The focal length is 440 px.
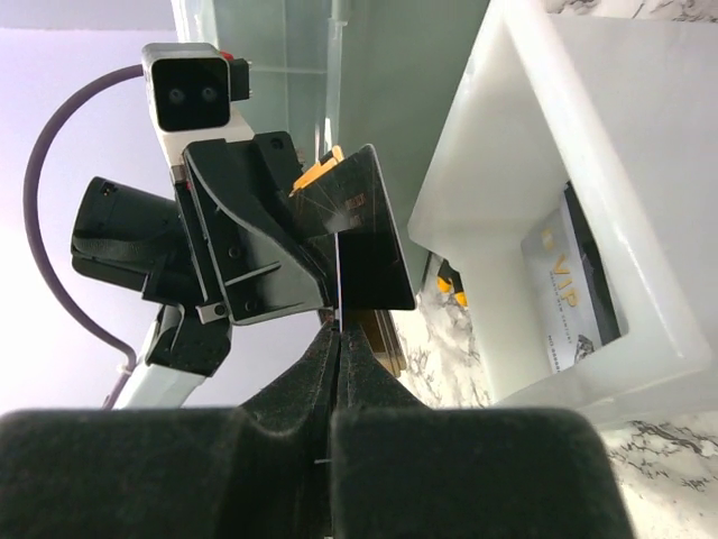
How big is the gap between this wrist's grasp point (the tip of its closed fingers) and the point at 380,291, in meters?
0.019

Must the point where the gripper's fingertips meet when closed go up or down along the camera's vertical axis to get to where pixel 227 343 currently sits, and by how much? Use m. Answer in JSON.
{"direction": "down", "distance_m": 0.039}

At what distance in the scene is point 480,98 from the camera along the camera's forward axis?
0.157m

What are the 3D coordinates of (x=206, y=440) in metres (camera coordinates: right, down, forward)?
(-0.012, 0.013, 0.033)

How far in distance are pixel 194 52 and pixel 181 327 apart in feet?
0.646

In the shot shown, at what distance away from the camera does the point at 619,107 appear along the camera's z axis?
0.111 m

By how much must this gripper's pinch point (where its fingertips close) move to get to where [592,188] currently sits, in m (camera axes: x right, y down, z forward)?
(0.055, -0.038, -0.055)

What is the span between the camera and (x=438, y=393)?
0.464 metres

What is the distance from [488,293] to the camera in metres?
0.252

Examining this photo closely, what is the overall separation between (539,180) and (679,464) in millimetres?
129

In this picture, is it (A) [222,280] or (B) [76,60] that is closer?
(A) [222,280]

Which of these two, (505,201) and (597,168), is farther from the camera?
(505,201)

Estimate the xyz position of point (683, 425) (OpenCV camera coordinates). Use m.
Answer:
(0.122, 0.058, 0.164)

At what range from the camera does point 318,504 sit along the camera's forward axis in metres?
0.065

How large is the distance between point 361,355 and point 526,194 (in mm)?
145

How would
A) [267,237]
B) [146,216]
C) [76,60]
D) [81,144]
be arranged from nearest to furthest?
[267,237] < [146,216] < [76,60] < [81,144]

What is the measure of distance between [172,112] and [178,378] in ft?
0.780

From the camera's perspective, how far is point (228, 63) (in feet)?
0.809

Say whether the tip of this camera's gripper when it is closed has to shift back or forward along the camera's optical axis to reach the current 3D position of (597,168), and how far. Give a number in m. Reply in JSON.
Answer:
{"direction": "back", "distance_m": 0.056}

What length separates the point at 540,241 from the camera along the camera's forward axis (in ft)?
0.782

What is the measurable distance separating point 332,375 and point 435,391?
1.292 feet

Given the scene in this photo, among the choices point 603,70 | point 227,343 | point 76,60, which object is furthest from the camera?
point 76,60

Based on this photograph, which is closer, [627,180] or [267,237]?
[627,180]

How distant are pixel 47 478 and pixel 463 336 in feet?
1.223

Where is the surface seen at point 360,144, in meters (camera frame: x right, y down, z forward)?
(-0.001, -0.098, 0.336)

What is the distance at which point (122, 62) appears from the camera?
0.758 meters

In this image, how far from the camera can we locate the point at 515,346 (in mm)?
240
